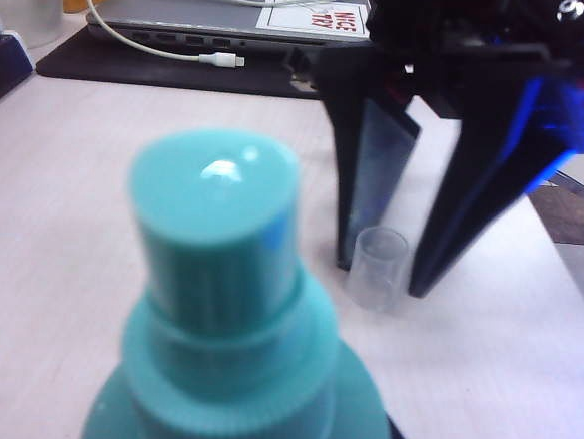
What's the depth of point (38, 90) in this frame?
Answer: 29.5 cm
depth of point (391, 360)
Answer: 15.7 cm
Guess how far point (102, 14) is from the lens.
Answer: 34.3 cm
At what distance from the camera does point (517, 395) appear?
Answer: 14.9 cm
